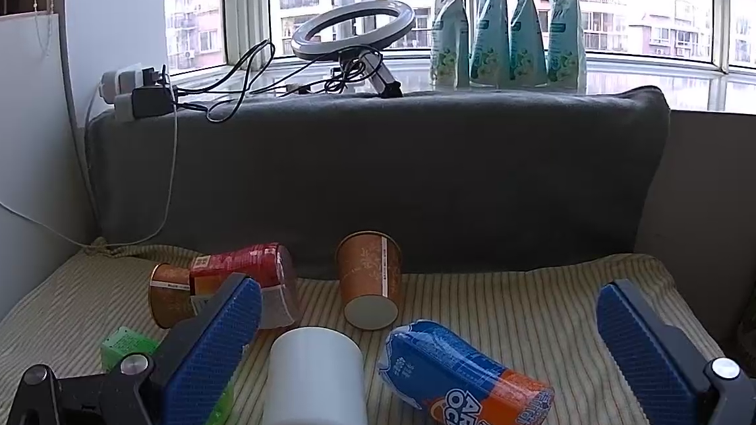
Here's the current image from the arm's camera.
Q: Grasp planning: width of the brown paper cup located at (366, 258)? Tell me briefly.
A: Around 58 mm across.
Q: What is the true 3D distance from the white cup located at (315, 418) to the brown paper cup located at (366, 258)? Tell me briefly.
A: That's roughly 194 mm.
